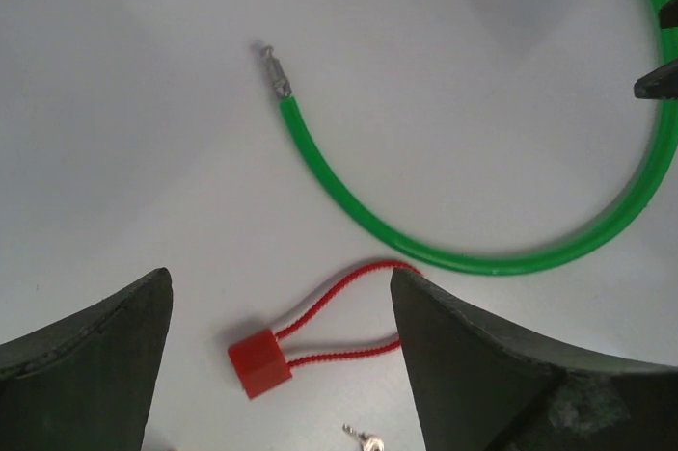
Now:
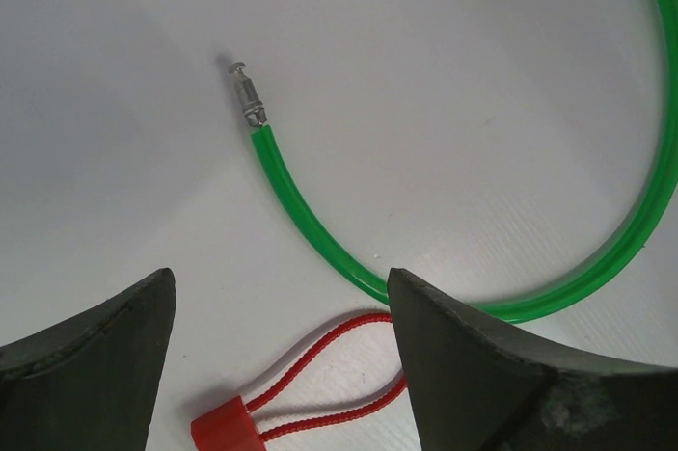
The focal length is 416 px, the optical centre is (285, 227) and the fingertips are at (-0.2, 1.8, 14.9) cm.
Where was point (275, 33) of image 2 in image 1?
[298, 25]
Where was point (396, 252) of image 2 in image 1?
[409, 206]
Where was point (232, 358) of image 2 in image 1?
[263, 294]
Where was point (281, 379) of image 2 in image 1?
[305, 314]
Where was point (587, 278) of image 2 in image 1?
[589, 237]
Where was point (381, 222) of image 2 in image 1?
[396, 180]
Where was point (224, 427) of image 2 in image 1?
[256, 353]
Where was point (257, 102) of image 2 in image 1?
[283, 78]
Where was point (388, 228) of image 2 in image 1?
[402, 186]
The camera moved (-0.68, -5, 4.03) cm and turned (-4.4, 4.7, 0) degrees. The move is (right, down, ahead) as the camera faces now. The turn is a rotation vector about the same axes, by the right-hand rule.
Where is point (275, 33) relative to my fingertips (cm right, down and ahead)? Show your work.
Same point in image 1: (298, 25)
Lens distortion: small
With the camera's turn undone = (298, 25) rotated by (4.4, -4.7, 0) degrees = (264, -16)
Parallax in y = -16 − 33 = -49 px
Pixels from centre = -16 − 227 = -243 px
Depth = (focal length × move down − pixels from centre × move ahead) / parallax = (416 × (-5) − (-243) × 4.03) / (-49) = (-2080 − (-979.29)) / (-49) = -1100.71 / (-49) = 22.5 cm
Right of the camera ≈ -0.6 cm
Down from the camera ≈ -10.6 cm
Offset = (right, down, depth) − fingertips = (-0.6, -10.6, 22.5) − (-0.2, 1.8, 14.9) = (-0.4, -12.4, 7.6) cm
Between the fingers? no
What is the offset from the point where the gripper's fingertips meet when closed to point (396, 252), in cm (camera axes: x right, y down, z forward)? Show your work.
Same point in image 1: (409, 206)
Lens distortion: small
With the camera's turn undone = (409, 206) rotated by (4.4, -4.7, 0) degrees = (373, 175)
Parallax in y = 175 − 252 = -77 px
Pixels from centre = 175 − 227 = -52 px
Depth = (focal length × move down − pixels from centre × move ahead) / parallax = (416 × (-5) − (-52) × 4.03) / (-77) = (-2080 − (-209.56)) / (-77) = -1870.44 / (-77) = 24.3 cm
Right of the camera = (x − centre x) × depth / focal length = (396 − 285) × 24.3 / 416 = 6.5 cm
Down from the camera = (y − centre y) × depth / focal length = (252 − 227) × 24.3 / 416 = 1.5 cm
Offset = (right, down, depth) − fingertips = (6.5, 1.5, 24.3) − (-0.2, 1.8, 14.9) = (6.7, -0.3, 9.4) cm
Between the fingers? no
